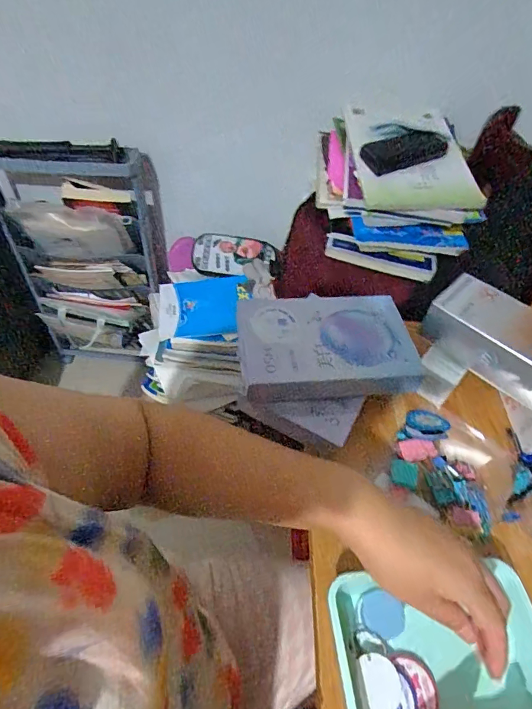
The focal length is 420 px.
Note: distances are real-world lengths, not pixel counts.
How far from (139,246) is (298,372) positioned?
2.462 ft

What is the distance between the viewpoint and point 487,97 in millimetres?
922

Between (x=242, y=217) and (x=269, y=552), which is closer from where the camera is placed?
(x=269, y=552)

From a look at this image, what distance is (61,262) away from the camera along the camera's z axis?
1.031m

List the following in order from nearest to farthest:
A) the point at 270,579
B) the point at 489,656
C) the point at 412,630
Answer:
the point at 489,656, the point at 412,630, the point at 270,579

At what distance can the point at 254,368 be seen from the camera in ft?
1.522

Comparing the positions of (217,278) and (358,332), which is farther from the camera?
(217,278)

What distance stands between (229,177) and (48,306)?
2.124 feet

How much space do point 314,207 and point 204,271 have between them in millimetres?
382

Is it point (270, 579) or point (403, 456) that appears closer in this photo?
point (403, 456)

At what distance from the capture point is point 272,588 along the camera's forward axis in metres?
0.533

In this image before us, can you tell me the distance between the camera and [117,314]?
3.654 feet

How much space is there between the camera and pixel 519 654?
36.1 centimetres

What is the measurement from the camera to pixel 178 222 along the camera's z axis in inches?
56.41

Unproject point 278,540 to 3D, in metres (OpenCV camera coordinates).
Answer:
(0.016, 0.243, 0.555)

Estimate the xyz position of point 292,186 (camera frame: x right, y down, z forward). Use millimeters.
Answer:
(82, -521, 1286)

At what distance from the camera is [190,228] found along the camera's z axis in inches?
57.35

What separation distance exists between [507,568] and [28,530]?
388 millimetres

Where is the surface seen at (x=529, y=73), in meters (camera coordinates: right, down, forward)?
(0.561, -0.598, 0.879)

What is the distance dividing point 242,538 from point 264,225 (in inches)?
45.17

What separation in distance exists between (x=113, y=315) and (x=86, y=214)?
0.282 m

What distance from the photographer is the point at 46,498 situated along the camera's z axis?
25.5 cm

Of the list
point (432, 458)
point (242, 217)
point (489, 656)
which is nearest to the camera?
point (489, 656)
